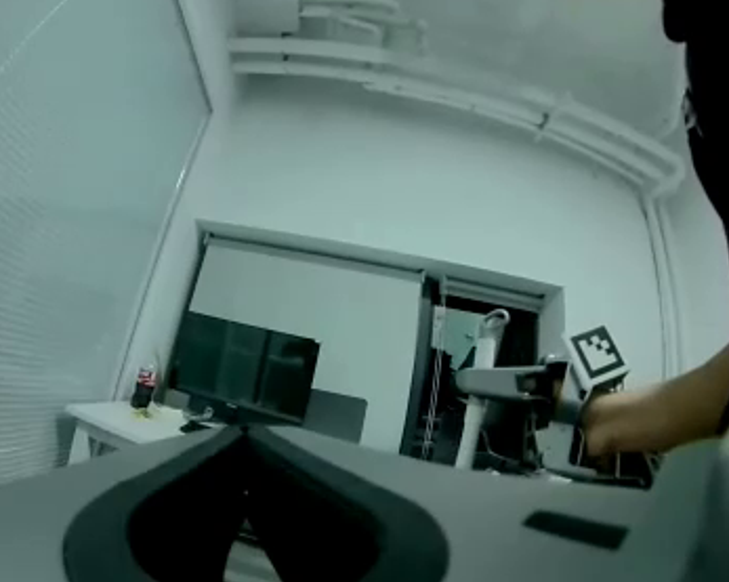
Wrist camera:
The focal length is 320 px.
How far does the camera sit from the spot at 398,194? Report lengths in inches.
72.4
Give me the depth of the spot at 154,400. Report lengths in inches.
52.4
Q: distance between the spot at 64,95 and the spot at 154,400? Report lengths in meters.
1.441
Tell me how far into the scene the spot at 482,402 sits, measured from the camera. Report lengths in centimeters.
36.5
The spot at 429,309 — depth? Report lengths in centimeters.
191.0
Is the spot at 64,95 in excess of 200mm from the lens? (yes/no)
Yes.
